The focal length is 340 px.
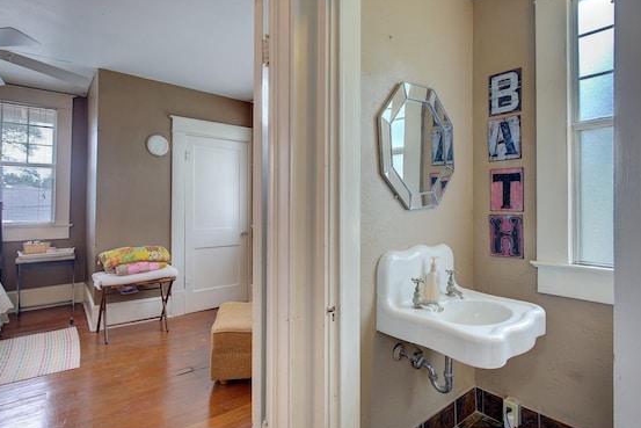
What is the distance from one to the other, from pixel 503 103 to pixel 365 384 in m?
1.50

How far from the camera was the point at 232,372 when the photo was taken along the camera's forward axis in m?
2.20

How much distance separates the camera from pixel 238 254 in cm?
409

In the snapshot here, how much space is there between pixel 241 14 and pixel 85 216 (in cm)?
316

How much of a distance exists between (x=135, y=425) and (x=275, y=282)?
1402 millimetres

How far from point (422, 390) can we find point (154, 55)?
3.17 meters

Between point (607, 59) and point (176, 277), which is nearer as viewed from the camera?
point (607, 59)

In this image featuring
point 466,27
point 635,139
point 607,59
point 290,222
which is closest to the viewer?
point 635,139

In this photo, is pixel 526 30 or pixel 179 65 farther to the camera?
pixel 179 65

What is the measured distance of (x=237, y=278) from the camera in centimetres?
408

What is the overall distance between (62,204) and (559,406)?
478cm

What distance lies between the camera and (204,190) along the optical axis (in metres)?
3.83

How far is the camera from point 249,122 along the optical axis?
4.12m

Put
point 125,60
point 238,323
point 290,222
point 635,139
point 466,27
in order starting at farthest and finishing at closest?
point 125,60
point 238,323
point 466,27
point 290,222
point 635,139

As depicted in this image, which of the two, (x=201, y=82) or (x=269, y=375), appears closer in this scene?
(x=269, y=375)

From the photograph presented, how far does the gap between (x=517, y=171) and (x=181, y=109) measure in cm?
333

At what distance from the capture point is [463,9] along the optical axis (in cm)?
178

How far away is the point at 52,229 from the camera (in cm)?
390

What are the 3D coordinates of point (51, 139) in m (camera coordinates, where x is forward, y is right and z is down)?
(3.91, -3.02, -0.84)

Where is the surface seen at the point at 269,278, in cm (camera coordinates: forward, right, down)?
(115, -17, 22)

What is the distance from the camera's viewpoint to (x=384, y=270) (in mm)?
1367

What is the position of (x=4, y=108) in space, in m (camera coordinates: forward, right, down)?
(3.67, -3.32, -1.11)

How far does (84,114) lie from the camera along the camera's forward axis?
13.4 feet
